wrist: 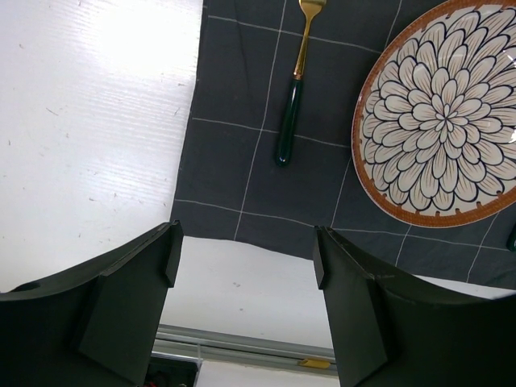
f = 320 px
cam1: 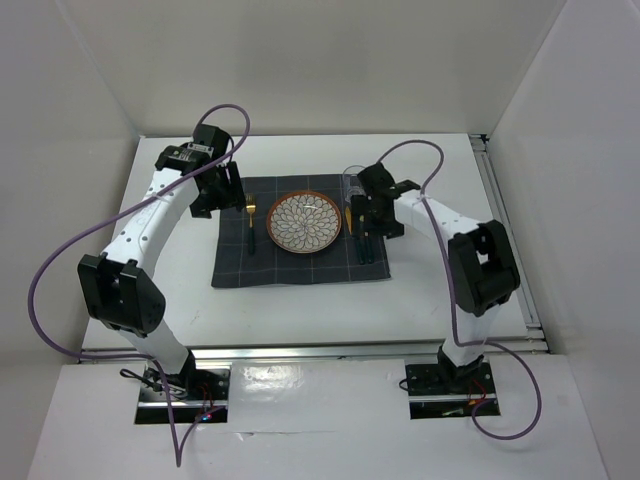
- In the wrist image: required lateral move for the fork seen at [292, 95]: right
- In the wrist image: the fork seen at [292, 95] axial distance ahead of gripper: 176 mm
